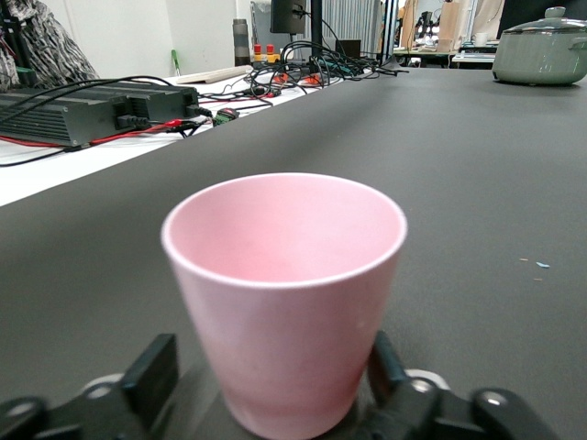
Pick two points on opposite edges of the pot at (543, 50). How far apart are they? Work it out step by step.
True size ≈ 17.4 cm
Opposite edges: (539, 20), (539, 83)
Apparent size = 83 - 20 = 63 px
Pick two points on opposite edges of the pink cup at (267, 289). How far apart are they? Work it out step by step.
True size ≈ 9.6 cm
Opposite edges: (232, 413), (300, 173)
Apparent size = √((300 - 232)² + (413 - 173)²) = 249 px
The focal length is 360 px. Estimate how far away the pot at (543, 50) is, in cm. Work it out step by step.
Distance = focal length · true size / apparent size = 360 · 17.4 / 63 = 99.4 cm
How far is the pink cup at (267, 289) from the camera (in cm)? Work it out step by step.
Distance = focal length · true size / apparent size = 360 · 9.6 / 249 = 13.9 cm
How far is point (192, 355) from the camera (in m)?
0.168
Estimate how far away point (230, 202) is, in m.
0.134
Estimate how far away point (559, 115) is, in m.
0.647
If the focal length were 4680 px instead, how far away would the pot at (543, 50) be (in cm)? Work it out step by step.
Distance = focal length · true size / apparent size = 4680 · 17.4 / 63 = 1292.6 cm
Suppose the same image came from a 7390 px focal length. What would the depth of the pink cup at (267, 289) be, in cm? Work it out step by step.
Distance = focal length · true size / apparent size = 7390 · 9.6 / 249 = 284.9 cm
